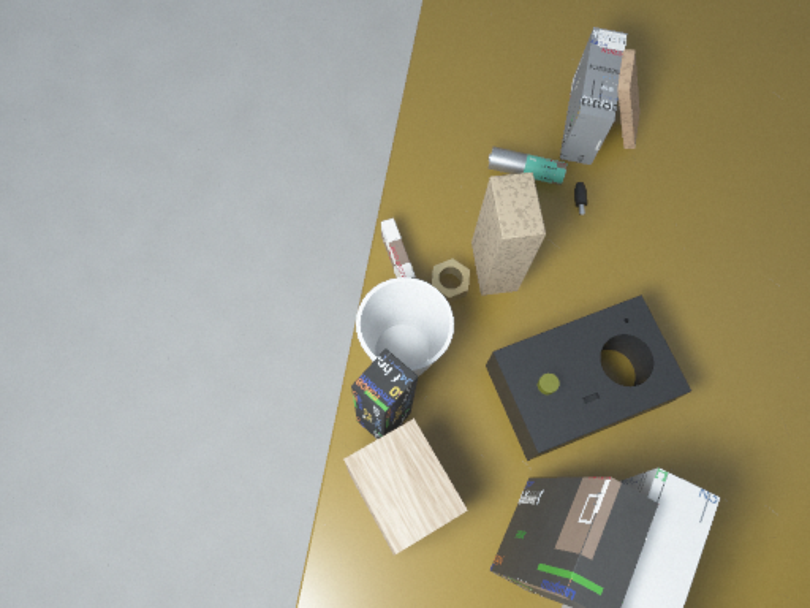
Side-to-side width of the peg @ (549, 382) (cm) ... 1.5
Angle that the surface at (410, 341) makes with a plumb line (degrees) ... 90
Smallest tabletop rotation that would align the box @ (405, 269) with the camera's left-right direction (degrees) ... 71
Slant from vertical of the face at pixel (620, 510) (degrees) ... 77
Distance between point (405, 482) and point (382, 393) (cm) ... 7.4
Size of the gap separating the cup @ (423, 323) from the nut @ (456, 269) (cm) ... 3.0
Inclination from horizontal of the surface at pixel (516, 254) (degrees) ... 90
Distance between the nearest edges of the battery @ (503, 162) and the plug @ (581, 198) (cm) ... 1.3
